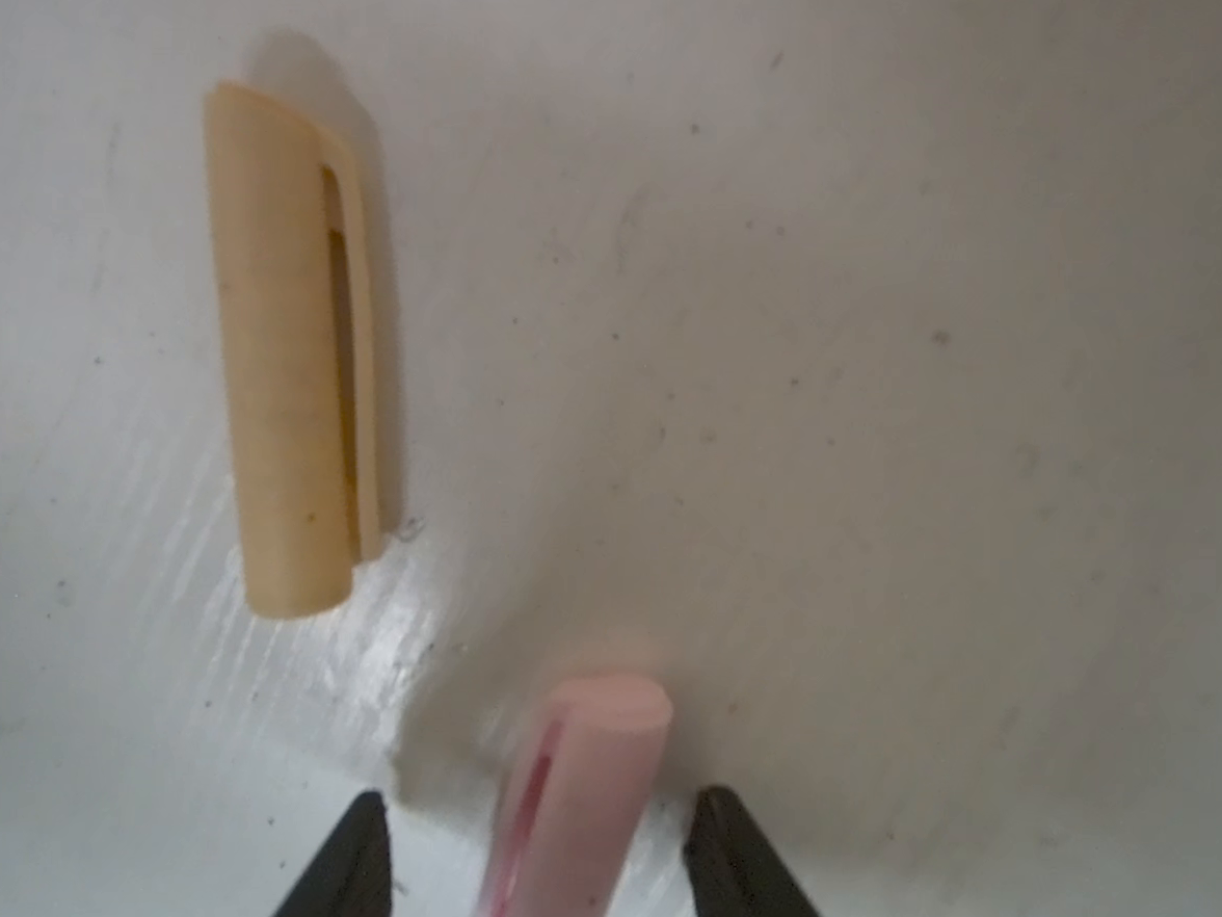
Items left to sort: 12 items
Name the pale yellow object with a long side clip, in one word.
Cap
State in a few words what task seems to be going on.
Picking up pen caps
Could you tell me the width of the item at (292, 345), in cm? A rough figure will do. Answer in JSON.
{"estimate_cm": 2}
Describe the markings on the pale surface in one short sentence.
The surface has scattered small dark specks and faint scuffs.
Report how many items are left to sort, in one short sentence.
There are 12 items left to sort.
